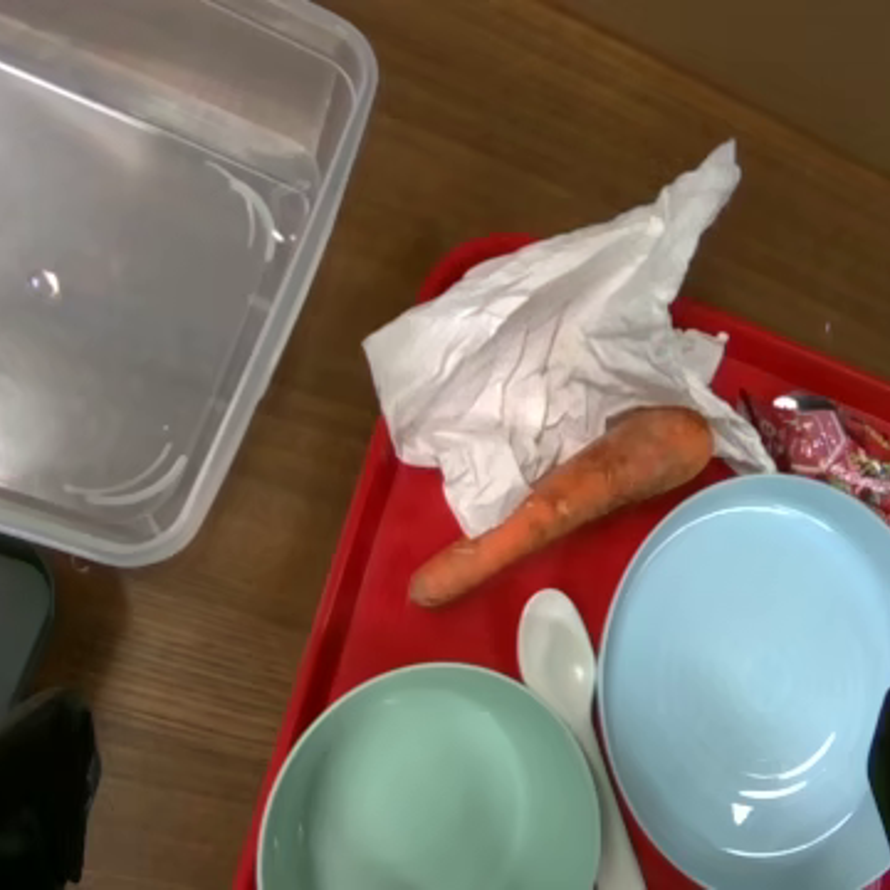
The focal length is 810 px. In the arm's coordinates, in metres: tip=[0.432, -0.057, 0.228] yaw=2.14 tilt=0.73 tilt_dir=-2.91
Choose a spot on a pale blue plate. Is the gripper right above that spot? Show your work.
Pale blue plate: at (777, 619)
Spot straight below the gripper: (319, 658)
Error right in the image ≈ 0.211 m
Error up in the image ≈ 0.018 m
Image right, in the arm's axes = (cos(yaw), sin(yaw)) = (cos(2.14), sin(2.14)) = (-0.539, 0.842)
Image up, in the arm's axes = (-sin(yaw), cos(yaw)) = (-0.842, -0.539)
Move = error right × image right + error up × image up = 0.211 × (-0.539, 0.842) + 0.018 × (-0.842, -0.539) = (-0.129, 0.168) m
Target = tip + move = (0.432, -0.057) + (-0.129, 0.168) = (0.303, 0.111) m
Distance to move = √((-0.129)² + 0.168²) = 0.212 m
Lined up (within 0.02 m)? 0.212 ≥ 0.02, so no
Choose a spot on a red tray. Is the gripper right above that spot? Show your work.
Red tray: at (377, 634)
Spot straight below the gripper: (319, 658)
Error right in the image ≈ 0.024 m
Error up in the image ≈ 0.010 m
Image right, in the arm's axes = (cos(yaw), sin(yaw)) = (cos(2.14), sin(2.14)) = (-0.539, 0.842)
Image up, in the arm's axes = (-sin(yaw), cos(yaw)) = (-0.842, -0.539)
Move = error right × image right + error up × image up = 0.024 × (-0.539, 0.842) + 0.010 × (-0.842, -0.539) = (-0.021, 0.015) m
Target = tip + move = (0.432, -0.057) + (-0.021, 0.015) = (0.411, -0.042) m
Distance to move = √((-0.021)² + 0.015²) = 0.026 m
Lined up (within 0.02 m)? 0.026 ≥ 0.02, so no
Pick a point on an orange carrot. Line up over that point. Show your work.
Orange carrot: at (646, 456)
Spot straight below the gripper: (319, 658)
Error right in the image ≈ 0.127 m
Error up in the image ≈ 0.083 m
Image right, in the arm's axes = (cos(yaw), sin(yaw)) = (cos(2.14), sin(2.14)) = (-0.539, 0.842)
Image up, in the arm's axes = (-sin(yaw), cos(yaw)) = (-0.842, -0.539)
Move = error right × image right + error up × image up = 0.127 × (-0.539, 0.842) + 0.083 × (-0.842, -0.539) = (-0.138, 0.062) m
Target = tip + move = (0.432, -0.057) + (-0.138, 0.062) = (0.294, 0.005) m
Distance to move = √((-0.138)² + 0.062²) = 0.151 m
Lined up before the move (within 0.02 m)? 0.151 ≥ 0.02, so no
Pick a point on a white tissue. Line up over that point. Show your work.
White tissue: at (547, 347)
Spot straight below the gripper: (319, 658)
Error right in the image ≈ 0.086 m
Error up in the image ≈ 0.129 m
Image right, in the arm's axes = (cos(yaw), sin(yaw)) = (cos(2.14), sin(2.14)) = (-0.539, 0.842)
Image up, in the arm's axes = (-sin(yaw), cos(yaw)) = (-0.842, -0.539)
Move = error right × image right + error up × image up = 0.086 × (-0.539, 0.842) + 0.129 × (-0.842, -0.539) = (-0.155, 0.003) m
Target = tip + move = (0.432, -0.057) + (-0.155, 0.003) = (0.277, -0.054) m
Distance to move = √((-0.155)² + 0.003²) = 0.155 m
Lined up before the move (within 0.02 m)? 0.155 ≥ 0.02, so no
